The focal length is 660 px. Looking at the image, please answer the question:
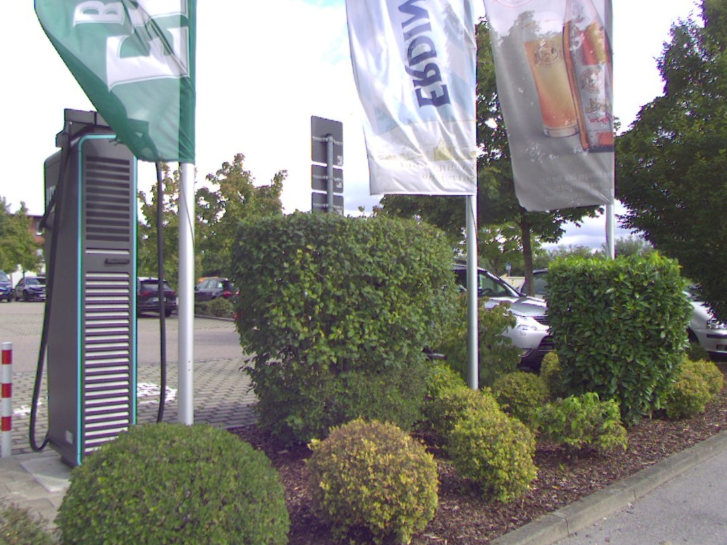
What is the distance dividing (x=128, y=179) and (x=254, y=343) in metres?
1.40

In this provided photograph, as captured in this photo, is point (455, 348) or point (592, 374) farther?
point (455, 348)

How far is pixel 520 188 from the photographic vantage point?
849 cm

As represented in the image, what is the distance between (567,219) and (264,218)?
941cm

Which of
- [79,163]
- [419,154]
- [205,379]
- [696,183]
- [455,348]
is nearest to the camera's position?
[79,163]

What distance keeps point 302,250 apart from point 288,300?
0.47 m

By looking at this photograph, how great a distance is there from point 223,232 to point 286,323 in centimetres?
1978

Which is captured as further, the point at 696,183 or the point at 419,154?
the point at 696,183

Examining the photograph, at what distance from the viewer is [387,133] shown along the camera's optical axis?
5.83m

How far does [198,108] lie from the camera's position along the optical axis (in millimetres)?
3731

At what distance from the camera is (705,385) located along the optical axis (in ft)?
22.6

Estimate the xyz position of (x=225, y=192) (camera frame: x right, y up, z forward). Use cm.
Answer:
(-455, 255, 2128)

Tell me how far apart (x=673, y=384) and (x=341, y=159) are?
3571mm

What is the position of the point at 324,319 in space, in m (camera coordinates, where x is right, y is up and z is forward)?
(-0.28, -0.31, 4.48)

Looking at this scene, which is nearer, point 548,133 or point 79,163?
point 79,163

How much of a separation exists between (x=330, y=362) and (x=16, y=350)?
2.41 metres

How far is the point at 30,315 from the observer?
74.2 feet

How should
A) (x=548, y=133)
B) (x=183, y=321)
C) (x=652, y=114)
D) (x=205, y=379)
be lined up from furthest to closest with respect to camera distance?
1. (x=652, y=114)
2. (x=205, y=379)
3. (x=548, y=133)
4. (x=183, y=321)

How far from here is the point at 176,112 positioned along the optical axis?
364cm

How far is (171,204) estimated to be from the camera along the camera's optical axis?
2697 centimetres

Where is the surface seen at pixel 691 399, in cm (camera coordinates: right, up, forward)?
(318, -121, 689)

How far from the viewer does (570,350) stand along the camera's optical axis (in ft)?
20.8

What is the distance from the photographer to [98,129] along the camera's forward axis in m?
4.07
